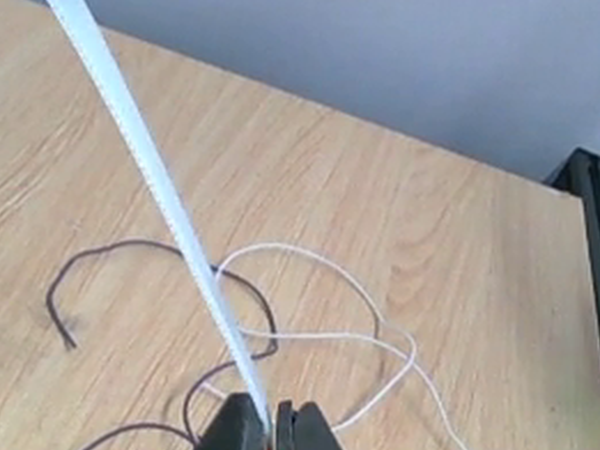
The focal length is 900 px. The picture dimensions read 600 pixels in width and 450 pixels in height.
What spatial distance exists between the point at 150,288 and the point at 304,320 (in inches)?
3.12

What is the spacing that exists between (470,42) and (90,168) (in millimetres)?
325

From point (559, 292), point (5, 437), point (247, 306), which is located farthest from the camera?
point (559, 292)

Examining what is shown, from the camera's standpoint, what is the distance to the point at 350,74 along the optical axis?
0.722 meters

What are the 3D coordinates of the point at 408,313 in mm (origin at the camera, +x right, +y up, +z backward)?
(58, -48, -488)

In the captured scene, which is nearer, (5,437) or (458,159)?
(5,437)

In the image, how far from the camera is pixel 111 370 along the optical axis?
0.388 meters

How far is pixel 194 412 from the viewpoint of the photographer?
0.383 m

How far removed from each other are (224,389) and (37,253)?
117 millimetres

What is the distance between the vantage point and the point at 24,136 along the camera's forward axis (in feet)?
1.687

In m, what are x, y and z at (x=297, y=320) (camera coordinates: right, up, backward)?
(-0.001, -0.049, -0.454)

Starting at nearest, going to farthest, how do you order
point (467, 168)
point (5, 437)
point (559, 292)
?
point (5, 437), point (559, 292), point (467, 168)

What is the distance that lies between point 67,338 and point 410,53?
405 mm

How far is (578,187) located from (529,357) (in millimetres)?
237

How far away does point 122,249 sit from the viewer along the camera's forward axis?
0.459 m

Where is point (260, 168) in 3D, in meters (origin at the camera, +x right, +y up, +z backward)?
(-0.024, 0.034, -0.563)

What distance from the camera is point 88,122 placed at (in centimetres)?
54.8

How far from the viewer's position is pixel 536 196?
0.644 metres

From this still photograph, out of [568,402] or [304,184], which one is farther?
[304,184]

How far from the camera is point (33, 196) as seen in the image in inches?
18.60

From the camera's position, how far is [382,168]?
609 millimetres

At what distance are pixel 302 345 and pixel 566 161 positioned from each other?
1.234ft

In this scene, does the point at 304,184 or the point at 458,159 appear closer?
the point at 304,184
